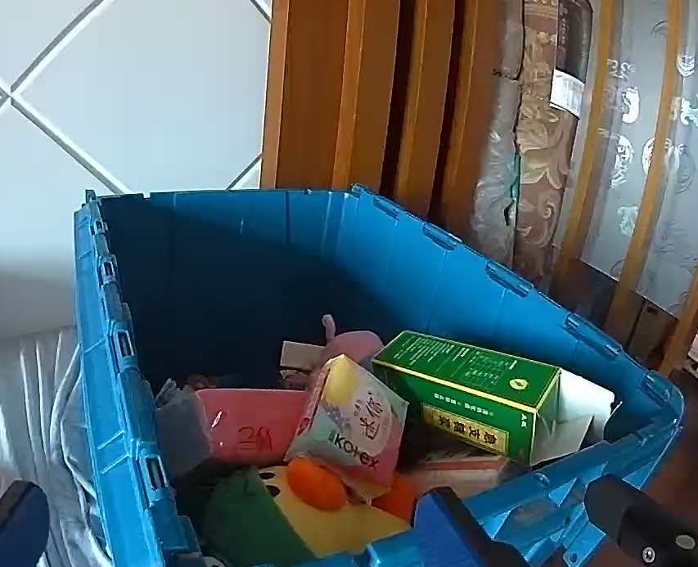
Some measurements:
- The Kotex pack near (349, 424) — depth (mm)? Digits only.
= 322
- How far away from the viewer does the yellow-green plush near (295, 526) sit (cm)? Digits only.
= 26.2
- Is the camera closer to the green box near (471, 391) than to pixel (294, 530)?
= No
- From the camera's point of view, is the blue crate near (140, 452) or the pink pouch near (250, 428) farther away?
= pink pouch
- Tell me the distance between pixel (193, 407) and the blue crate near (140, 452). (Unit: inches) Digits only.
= 4.3
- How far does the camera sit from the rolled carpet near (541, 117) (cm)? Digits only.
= 109.8
